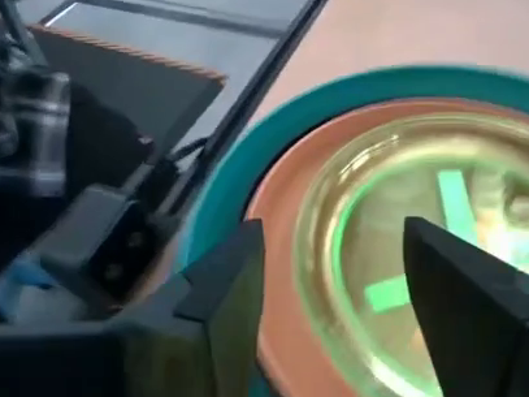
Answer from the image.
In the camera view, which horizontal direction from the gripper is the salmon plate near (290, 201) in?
Left
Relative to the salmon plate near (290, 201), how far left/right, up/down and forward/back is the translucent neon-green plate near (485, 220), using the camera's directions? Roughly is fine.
91 mm right, 9 mm down and 1 mm forward
